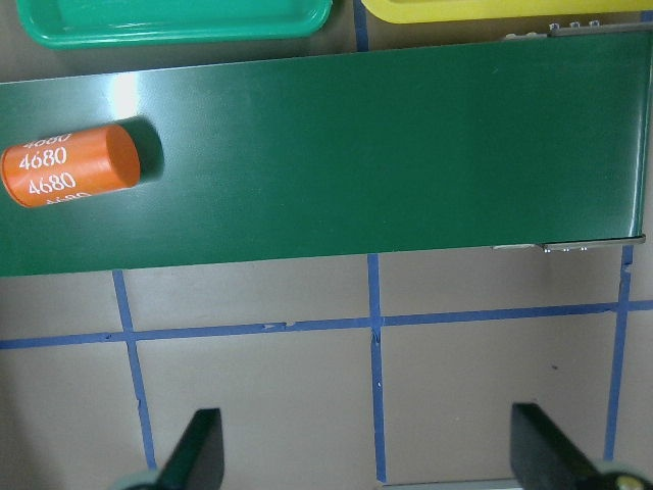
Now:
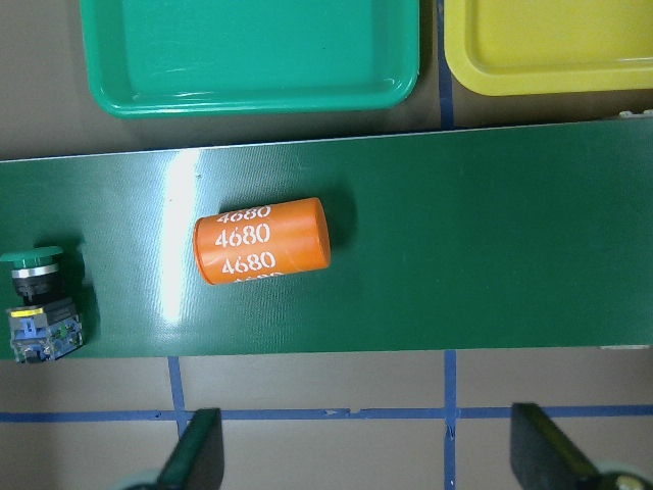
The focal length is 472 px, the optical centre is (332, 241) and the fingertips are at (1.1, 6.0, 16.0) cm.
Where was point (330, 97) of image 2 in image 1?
[251, 26]
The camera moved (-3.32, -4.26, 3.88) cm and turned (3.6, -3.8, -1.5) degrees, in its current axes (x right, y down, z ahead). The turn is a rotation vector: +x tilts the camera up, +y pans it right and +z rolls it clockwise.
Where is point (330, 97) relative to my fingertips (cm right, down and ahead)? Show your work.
In image 1: (251, 26)
Lens distortion: small
Corrected for the turn = (251, 26) rotated by (-3.6, 3.8, 1.5) degrees = (290, 61)
Parallax in x = 290 − 330 = -40 px
Pixels from centre = 290 − 332 = -42 px
Depth = (focal length × move right − pixels from centre × move ahead) ÷ parallax = (472 × (-3.32) − (-42) × 3.88) ÷ (-40) = (-1567.04 − (-162.96)) ÷ (-40) = -1404.08 ÷ (-40) = 35.1 cm
Right of the camera = (x − centre x) × depth ÷ focal length = (330 − 332) × 35.1 ÷ 472 = -0.1 cm
Down from the camera = (y − centre y) × depth ÷ focal length = (97 − 241) × 35.1 ÷ 472 = -10.7 cm
From the fingertips = (right, down, depth) − fingertips = (-0.1, -10.7, 35.1) − (1.1, 6.0, 16.0) = (-1.2, -16.7, 19.1) cm
If I closed now, would that point be between the fingertips? no
